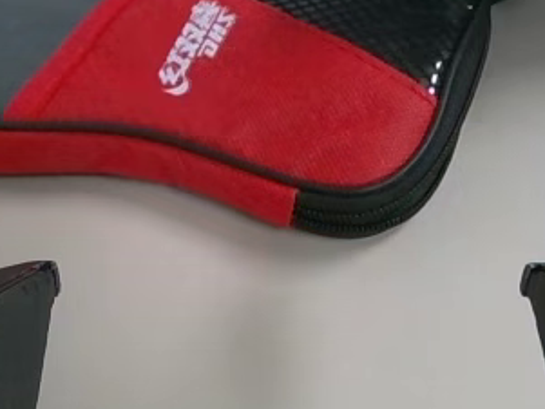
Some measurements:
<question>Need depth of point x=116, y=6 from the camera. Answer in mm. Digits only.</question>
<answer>245</answer>
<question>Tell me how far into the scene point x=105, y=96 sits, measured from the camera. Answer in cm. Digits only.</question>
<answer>22.0</answer>
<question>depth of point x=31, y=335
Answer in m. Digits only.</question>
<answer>0.090</answer>
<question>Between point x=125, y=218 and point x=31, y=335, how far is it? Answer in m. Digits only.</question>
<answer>0.130</answer>
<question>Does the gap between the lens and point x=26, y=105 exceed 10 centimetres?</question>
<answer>yes</answer>
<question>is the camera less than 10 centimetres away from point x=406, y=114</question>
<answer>no</answer>
